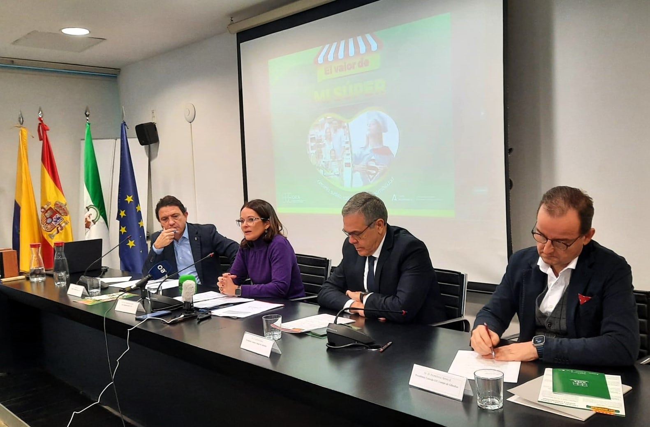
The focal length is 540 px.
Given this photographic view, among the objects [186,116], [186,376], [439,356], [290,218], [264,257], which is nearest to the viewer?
[439,356]

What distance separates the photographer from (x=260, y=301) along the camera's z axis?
2.50 meters

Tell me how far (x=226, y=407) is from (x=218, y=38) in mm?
3657

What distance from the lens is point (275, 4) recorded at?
405 centimetres

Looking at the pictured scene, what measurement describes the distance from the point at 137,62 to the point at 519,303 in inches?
204

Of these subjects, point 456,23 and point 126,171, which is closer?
point 456,23

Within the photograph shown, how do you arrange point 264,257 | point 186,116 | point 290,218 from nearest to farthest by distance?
point 264,257 < point 290,218 < point 186,116

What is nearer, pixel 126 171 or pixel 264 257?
pixel 264 257

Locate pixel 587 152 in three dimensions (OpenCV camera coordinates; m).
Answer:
(1.34, -0.31, 2.73)

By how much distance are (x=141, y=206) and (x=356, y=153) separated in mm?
2770

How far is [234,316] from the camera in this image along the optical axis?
2199mm

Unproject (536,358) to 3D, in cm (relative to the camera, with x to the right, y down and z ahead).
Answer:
(59, 40, 149)

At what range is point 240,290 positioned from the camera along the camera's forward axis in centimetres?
262

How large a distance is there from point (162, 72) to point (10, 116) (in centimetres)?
157

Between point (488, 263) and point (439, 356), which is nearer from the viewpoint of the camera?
point (439, 356)

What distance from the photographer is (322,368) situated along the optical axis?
1547mm

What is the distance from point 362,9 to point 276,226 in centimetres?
163

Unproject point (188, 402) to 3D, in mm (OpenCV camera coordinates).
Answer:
(-567, 786, 2229)

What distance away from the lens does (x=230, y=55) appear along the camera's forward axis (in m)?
4.71

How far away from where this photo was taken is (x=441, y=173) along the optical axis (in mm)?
3207

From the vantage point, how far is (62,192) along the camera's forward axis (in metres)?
5.41

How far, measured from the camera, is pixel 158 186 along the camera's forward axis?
18.6 feet

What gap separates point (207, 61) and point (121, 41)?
0.77 meters
